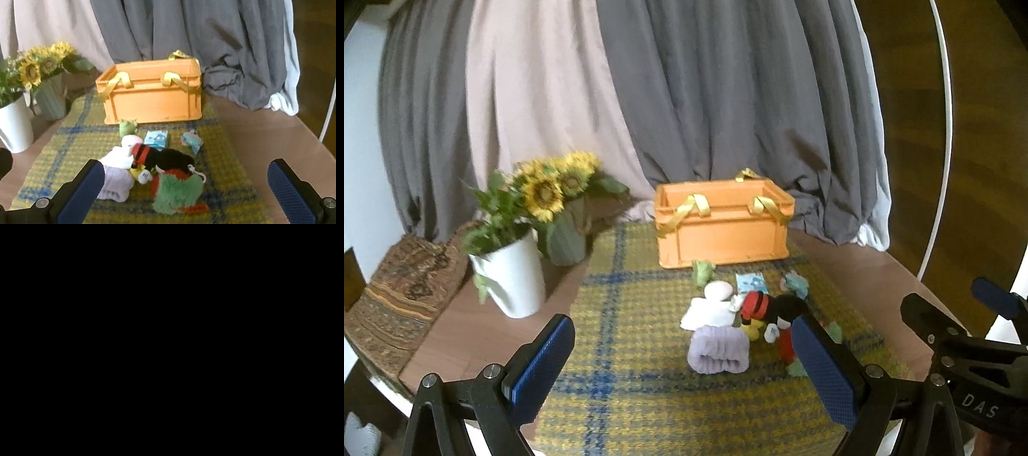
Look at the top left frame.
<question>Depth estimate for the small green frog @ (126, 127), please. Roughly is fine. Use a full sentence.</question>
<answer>The small green frog @ (126, 127) appears at a camera distance of 0.49 meters.</answer>
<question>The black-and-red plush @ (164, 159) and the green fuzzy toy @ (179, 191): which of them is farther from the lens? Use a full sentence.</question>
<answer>Checking the black-and-red plush @ (164, 159) against the green fuzzy toy @ (179, 191), the farther from the camera turns out to be the black-and-red plush.</answer>
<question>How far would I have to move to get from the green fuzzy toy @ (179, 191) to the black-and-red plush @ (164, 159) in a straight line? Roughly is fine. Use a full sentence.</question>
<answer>As the crow flies, the green fuzzy toy @ (179, 191) to the black-and-red plush @ (164, 159) is 0.08 meters.</answer>
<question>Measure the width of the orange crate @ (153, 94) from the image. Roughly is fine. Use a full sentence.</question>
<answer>The real-world width of the orange crate @ (153, 94) is close to 0.29 meters.</answer>
